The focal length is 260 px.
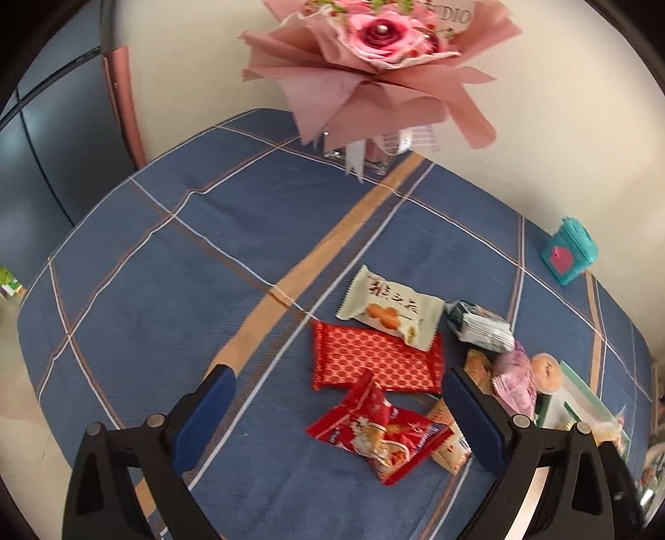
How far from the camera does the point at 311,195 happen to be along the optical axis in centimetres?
32.1

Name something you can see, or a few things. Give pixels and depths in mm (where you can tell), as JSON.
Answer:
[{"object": "pink bouquet", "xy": [374, 62]}, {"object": "small red pack", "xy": [380, 434], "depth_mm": 142}, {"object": "white biscuit pack", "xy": [391, 312], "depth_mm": 215}, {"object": "red patterned pack", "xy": [374, 364]}]

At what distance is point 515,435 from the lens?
0.06 metres

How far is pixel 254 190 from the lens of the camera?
1.043 ft

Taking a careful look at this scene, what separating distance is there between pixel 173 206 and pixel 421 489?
435mm

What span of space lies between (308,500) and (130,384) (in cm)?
19.0

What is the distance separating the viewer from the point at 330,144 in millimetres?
253

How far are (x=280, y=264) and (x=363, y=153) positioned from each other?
0.17m

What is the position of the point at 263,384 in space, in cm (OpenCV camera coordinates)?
(-6.0, 7.6, 19.5)

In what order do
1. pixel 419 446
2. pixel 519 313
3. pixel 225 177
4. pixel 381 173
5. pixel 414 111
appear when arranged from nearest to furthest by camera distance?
1. pixel 419 446
2. pixel 414 111
3. pixel 519 313
4. pixel 225 177
5. pixel 381 173

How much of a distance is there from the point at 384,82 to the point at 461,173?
27.0cm

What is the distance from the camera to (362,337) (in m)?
0.22

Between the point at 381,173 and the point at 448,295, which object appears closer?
the point at 448,295

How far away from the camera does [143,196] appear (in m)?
0.30

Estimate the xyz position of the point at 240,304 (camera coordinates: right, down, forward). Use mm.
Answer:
(-91, 11, 230)

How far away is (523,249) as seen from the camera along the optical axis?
324 mm

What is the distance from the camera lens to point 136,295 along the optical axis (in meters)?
0.22

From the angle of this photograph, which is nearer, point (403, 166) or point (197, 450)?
point (197, 450)
